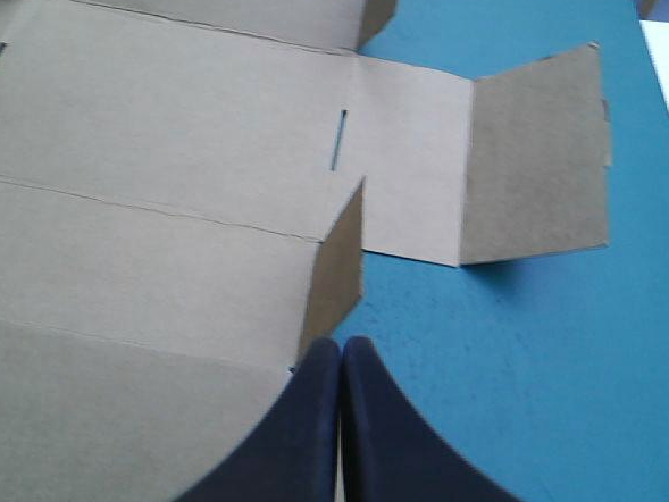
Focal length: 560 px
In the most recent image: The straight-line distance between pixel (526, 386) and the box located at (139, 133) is 0.329 meters.
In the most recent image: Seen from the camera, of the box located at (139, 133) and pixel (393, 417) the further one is the box located at (139, 133).
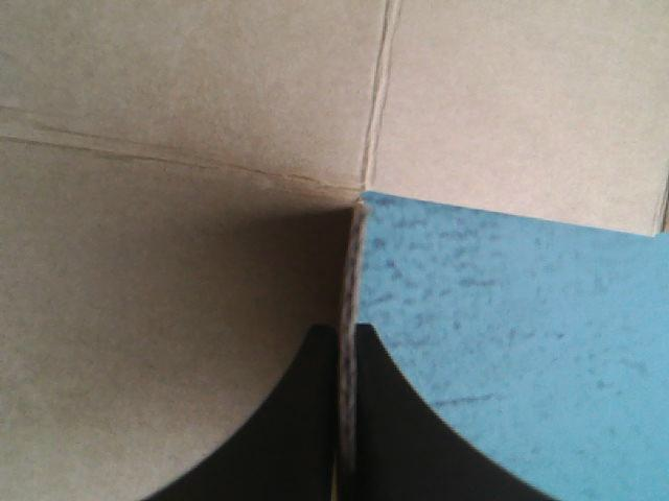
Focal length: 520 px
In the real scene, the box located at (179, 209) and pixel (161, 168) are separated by 0.013 meters, point to point.
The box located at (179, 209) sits 0.160 meters from the camera.
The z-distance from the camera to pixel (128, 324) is 0.161 meters.
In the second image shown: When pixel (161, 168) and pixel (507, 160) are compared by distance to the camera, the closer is pixel (161, 168).
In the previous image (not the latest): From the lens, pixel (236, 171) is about 0.416 meters away.
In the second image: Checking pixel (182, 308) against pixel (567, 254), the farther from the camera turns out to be pixel (567, 254).
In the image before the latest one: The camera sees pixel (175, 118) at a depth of 0.429 meters.
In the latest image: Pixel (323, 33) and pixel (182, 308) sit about 0.098 meters from each other.
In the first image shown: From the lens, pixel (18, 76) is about 0.426 meters away.
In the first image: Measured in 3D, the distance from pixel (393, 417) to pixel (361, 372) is 0.016 meters.
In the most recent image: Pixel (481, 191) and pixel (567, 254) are 0.049 meters apart.
